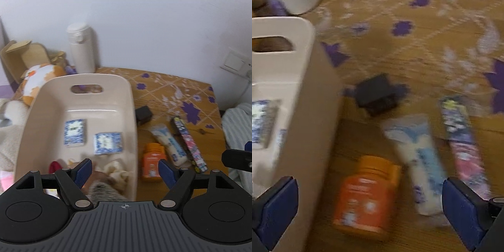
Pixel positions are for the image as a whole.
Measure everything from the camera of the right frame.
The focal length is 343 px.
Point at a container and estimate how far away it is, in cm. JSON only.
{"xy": [302, 127], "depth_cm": 31.1}
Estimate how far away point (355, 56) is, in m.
0.455
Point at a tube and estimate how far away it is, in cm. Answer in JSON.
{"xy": [418, 159], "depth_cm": 33.6}
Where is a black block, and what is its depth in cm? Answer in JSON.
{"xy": [377, 94], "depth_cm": 37.6}
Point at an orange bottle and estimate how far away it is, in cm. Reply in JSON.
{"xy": [367, 196], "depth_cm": 31.2}
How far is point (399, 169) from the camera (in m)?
0.336
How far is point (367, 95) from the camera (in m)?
0.380
